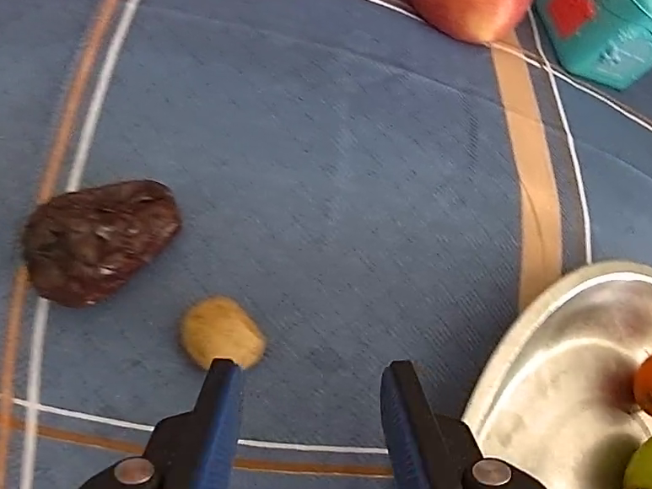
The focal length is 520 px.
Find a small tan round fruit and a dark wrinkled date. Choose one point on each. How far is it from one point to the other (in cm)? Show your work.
Small tan round fruit: pixel (214, 327), depth ≈ 15.9 cm
Dark wrinkled date: pixel (83, 243), depth ≈ 14.5 cm
Difference across the image ≈ 4.6 cm
Depth difference = 15.9 - 14.5 = 1.4 cm
Distance = sqrt(difference across the image^2 + depth difference^2) = sqrt(4.6^2 + 1.4^2) = 4.8 cm
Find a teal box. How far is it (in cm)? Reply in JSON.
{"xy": [613, 15], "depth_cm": 25.1}
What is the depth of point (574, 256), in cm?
23.1
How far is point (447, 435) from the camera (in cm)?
8.9
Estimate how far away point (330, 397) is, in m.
0.18
